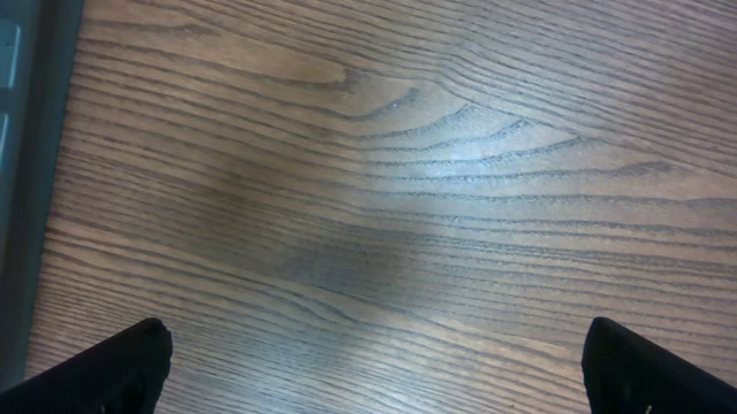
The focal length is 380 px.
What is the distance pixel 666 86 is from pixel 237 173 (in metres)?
0.238

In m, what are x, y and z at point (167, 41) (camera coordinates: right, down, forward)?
(-0.107, -0.088, 0.196)

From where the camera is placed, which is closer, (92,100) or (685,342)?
(92,100)

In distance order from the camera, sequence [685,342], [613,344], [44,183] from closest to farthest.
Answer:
[613,344]
[44,183]
[685,342]

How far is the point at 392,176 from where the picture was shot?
20.6 centimetres

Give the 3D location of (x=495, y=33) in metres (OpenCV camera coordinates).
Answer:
(0.066, -0.093, 0.197)

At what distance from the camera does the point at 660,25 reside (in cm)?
19.7

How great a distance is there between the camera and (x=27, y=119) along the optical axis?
0.551 ft

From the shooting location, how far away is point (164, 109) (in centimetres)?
20.1

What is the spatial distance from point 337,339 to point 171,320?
0.098 metres

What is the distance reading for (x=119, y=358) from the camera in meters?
0.071

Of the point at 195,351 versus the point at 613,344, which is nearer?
the point at 613,344

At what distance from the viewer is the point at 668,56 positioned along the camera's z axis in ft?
0.652

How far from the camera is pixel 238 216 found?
0.685 ft

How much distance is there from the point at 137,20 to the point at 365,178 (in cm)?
14.6

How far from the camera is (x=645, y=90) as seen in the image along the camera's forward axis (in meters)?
0.201

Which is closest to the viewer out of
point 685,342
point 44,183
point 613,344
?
point 613,344

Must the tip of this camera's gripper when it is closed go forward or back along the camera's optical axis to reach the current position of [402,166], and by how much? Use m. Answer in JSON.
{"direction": "forward", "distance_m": 0.110}

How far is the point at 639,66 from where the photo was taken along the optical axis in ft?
0.654

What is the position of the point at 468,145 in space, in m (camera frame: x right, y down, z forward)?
(0.053, -0.034, 0.204)

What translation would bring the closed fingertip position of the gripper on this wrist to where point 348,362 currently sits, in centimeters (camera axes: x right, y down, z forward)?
(-1.2, 5.8, 12.6)

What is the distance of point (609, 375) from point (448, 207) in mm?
136

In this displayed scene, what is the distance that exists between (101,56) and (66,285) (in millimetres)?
131

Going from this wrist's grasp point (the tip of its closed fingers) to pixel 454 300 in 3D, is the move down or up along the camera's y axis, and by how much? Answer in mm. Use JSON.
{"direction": "down", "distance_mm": 20}

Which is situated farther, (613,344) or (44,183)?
(44,183)

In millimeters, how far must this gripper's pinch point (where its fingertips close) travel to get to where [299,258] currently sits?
123

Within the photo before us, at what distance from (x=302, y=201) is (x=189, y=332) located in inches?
4.06
